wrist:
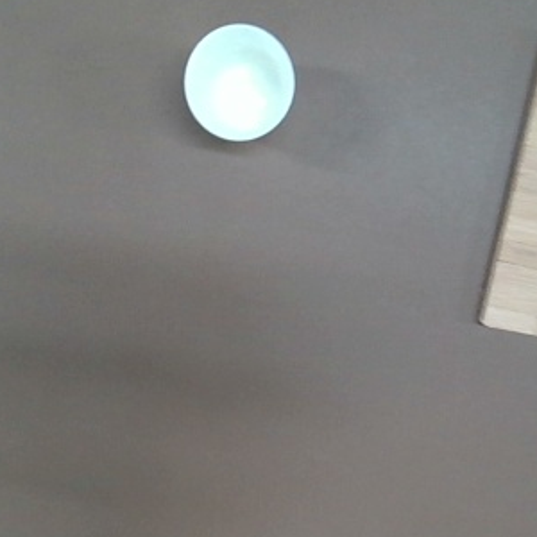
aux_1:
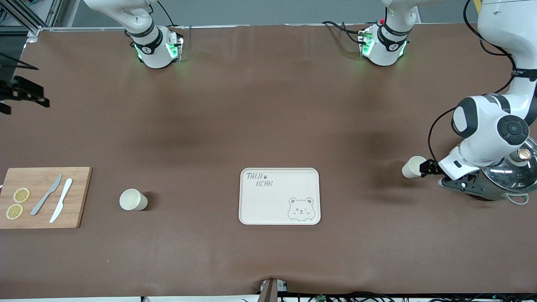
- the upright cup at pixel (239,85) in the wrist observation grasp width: 78 mm
